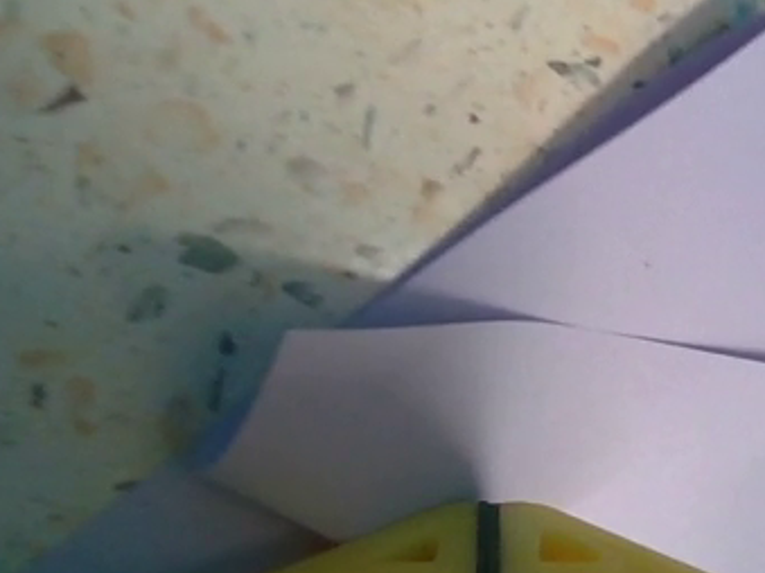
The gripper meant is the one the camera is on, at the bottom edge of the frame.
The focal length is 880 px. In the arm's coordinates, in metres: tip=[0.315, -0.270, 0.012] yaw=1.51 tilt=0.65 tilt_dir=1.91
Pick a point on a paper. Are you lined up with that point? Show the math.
Paper: at (657, 366)
Spot straight below the gripper: (476, 539)
Offset right in the picture ≈ 0.024 m
Offset up in the picture ≈ 0.015 m
Picture right, in the arm's axes = (cos(yaw), sin(yaw)) = (cos(1.51), sin(1.51)) = (0.061, 0.998)
Picture up, in the arm's axes = (-sin(yaw), cos(yaw)) = (-0.998, 0.061)
Move = offset right × picture right + offset up × picture up = 0.024 × (0.061, 0.998) + 0.015 × (-0.998, 0.061) = (-0.014, 0.025) m
Target = tip + move = (0.315, -0.270) + (-0.014, 0.025) = (0.301, -0.245) m
Distance to move = √((-0.014)² + 0.025²) = 0.029 m
Lined up (within 0.02 m)? 0.029 ≥ 0.02, so no
